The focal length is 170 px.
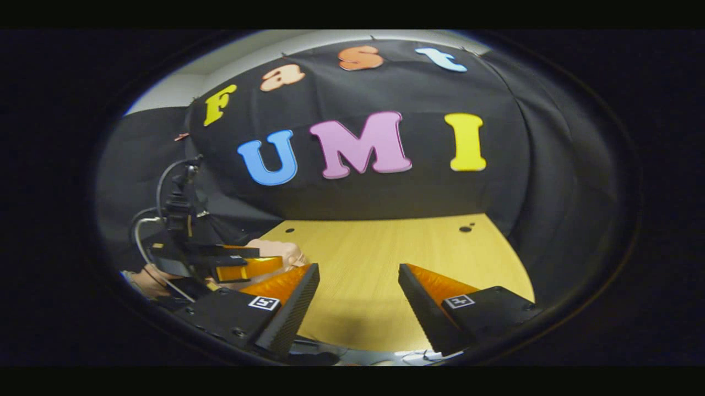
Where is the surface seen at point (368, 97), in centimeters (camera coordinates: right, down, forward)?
(5.8, -49.5, 48.0)

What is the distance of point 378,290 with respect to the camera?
42.6 centimetres

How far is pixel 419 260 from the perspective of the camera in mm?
513

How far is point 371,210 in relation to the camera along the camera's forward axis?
31.27 inches

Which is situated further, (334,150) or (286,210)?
(286,210)

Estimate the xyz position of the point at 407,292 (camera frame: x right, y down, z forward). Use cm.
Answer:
(4.7, 7.9, 12.1)

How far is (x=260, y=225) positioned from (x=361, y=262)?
27.31 inches

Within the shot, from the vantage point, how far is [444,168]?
597 mm

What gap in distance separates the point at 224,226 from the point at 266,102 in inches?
33.23

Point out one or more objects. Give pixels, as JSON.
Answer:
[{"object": "suitcase", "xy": [278, 252]}]

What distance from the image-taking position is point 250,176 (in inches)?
30.09

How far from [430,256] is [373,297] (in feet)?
0.870

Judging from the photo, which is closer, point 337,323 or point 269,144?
point 337,323

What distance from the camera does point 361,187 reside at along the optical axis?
0.727 m

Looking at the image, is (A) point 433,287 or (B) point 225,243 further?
(B) point 225,243

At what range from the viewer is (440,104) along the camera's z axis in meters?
0.430

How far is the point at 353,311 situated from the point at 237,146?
98.9 centimetres

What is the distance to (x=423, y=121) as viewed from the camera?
499mm
